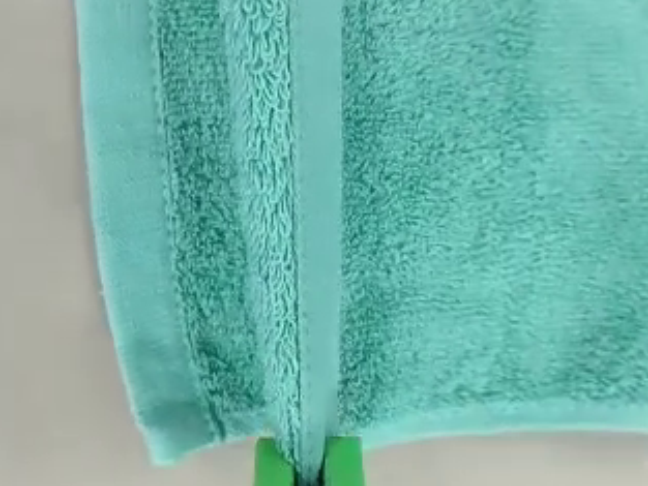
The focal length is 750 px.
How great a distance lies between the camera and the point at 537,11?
0.155m

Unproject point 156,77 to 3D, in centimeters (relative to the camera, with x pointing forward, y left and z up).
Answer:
(15.5, 3.5, 3.6)

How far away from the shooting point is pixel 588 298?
0.173 m

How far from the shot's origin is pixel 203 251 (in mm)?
162

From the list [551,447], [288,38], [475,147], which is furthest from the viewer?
[551,447]

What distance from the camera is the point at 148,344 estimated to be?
0.166 meters

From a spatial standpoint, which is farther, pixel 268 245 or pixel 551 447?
pixel 551 447

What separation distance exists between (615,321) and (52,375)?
139 mm

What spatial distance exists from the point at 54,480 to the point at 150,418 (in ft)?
0.123

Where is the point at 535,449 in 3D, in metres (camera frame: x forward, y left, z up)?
(0.193, -0.057, -0.055)

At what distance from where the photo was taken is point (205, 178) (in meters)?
0.160

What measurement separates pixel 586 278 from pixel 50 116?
129mm

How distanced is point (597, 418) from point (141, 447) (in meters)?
0.116

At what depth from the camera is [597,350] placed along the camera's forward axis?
0.177m

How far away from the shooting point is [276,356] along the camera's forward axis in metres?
0.149

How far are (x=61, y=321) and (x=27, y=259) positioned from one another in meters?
0.017

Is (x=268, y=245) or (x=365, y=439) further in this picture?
(x=365, y=439)

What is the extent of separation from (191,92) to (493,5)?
67 millimetres

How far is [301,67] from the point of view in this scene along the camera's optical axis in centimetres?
14.2

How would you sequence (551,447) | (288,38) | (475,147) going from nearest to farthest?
(288,38) < (475,147) < (551,447)

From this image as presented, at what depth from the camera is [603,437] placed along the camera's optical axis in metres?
0.194

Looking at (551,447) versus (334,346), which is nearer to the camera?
(334,346)

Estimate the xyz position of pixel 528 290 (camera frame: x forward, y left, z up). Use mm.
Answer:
(171, -48, -11)
